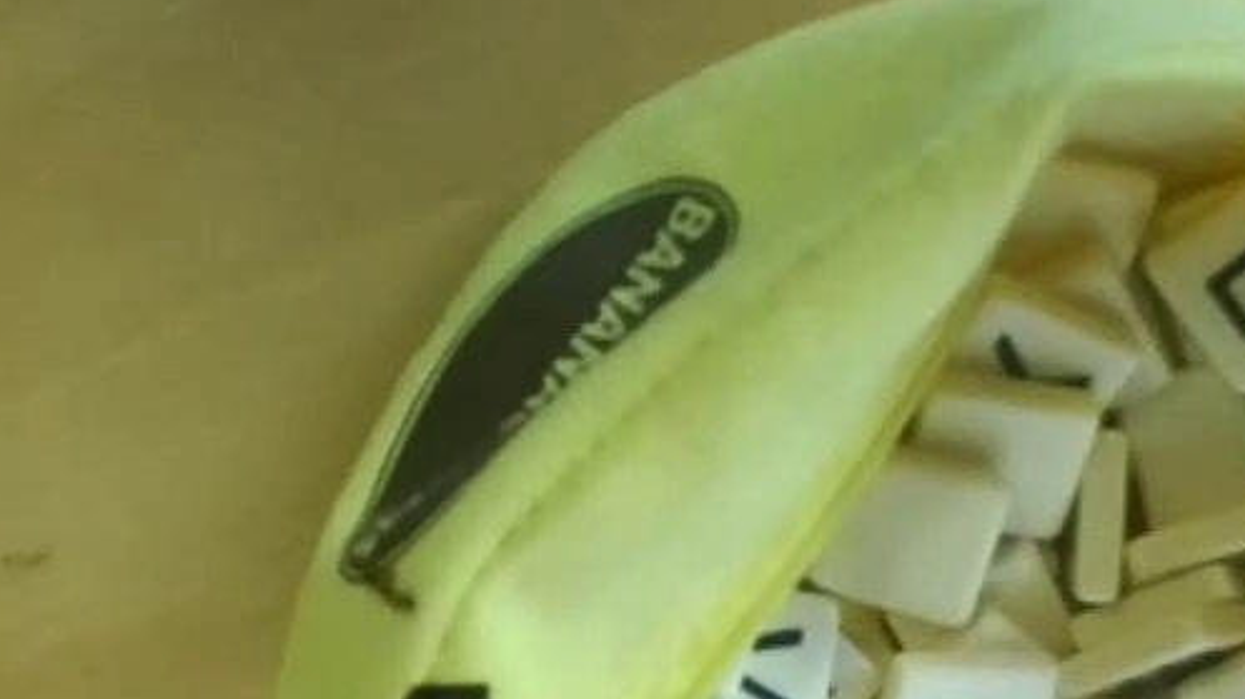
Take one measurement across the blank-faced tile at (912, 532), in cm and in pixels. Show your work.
Actual size ≈ 1.9 cm
Edge pixels: (885, 610), (941, 452)
Apparent size = √((941 − 885)² + (610 − 452)²) = 168 px
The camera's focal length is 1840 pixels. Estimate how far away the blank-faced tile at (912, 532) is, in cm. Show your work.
Depth = focal length × actual size ÷ apparent size = 1840 × 1.9 ÷ 168 = 20.8 cm
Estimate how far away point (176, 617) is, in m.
0.224
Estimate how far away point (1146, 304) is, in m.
0.201
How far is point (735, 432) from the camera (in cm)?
17.0
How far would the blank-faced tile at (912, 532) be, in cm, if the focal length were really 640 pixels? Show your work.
Depth = focal length × actual size ÷ apparent size = 640 × 1.9 ÷ 168 = 7.2 cm
